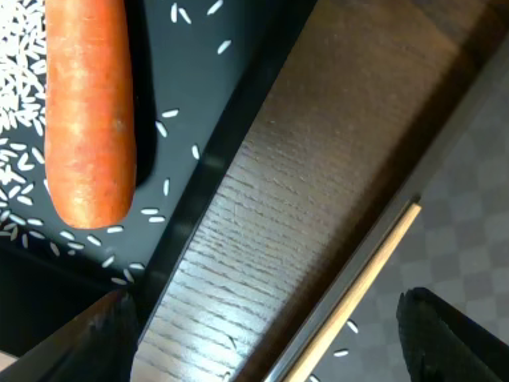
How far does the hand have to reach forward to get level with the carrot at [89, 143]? ~59 millimetres
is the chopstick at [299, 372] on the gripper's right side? yes
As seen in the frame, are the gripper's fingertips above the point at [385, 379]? yes
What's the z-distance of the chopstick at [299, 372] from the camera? ~194 millimetres
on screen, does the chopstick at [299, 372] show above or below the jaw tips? below
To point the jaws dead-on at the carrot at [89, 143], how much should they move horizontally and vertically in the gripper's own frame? 58 millimetres to the left, 15 millimetres up
